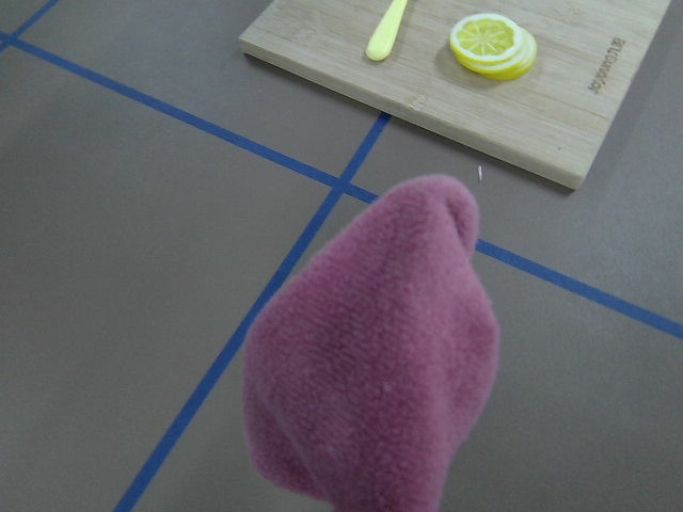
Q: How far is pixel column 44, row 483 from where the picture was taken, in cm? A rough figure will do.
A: ~31 centimeters
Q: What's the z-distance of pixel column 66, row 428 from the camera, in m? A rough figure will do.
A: ~0.33 meters
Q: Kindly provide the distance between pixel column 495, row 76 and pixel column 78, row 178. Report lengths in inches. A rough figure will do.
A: ~14 inches
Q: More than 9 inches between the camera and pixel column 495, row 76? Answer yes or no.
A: yes
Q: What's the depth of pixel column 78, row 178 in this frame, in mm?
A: ~420 millimeters
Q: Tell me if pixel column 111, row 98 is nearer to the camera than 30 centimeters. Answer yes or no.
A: no
